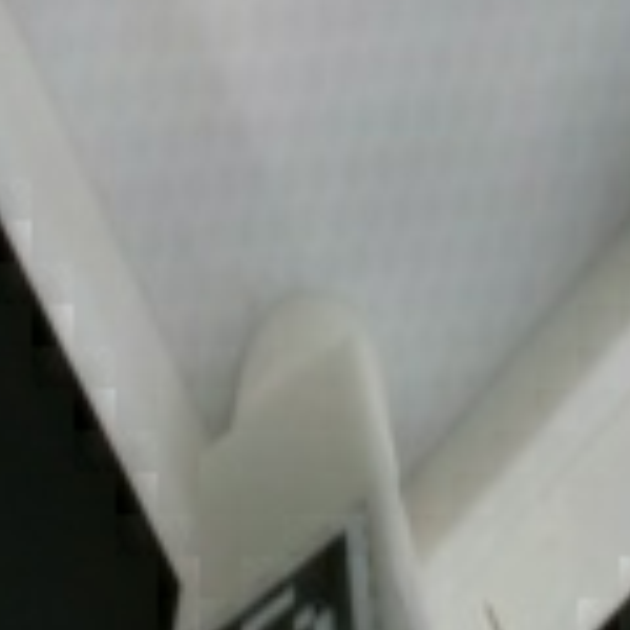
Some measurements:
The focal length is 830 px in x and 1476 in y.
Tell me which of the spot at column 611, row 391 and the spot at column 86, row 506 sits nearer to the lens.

the spot at column 611, row 391

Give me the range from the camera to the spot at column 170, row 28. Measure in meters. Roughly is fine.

0.17 m

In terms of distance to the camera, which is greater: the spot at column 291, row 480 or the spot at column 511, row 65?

the spot at column 511, row 65

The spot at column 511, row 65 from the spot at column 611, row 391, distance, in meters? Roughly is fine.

0.04 m

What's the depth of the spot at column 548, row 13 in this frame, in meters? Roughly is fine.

0.17 m

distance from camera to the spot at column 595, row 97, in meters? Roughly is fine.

0.17 m

